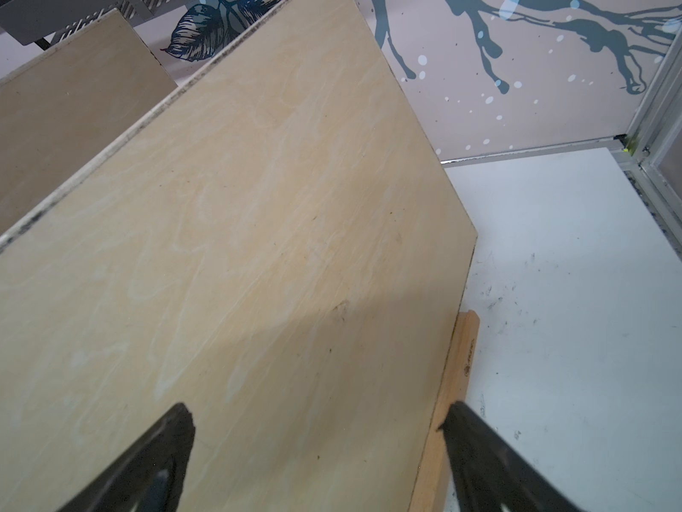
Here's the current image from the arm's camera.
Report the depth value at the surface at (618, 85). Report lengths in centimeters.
The camera is 44.5 centimeters from the surface at (618, 85).
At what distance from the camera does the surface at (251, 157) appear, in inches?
It's roughly 6.2 inches from the lens.
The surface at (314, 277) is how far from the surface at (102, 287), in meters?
Around 0.110 meters, point to point.
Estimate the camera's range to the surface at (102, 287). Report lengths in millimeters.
About 107 millimeters from the camera.
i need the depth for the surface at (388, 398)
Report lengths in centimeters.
Approximately 22.8 centimeters.
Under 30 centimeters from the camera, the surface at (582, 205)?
no
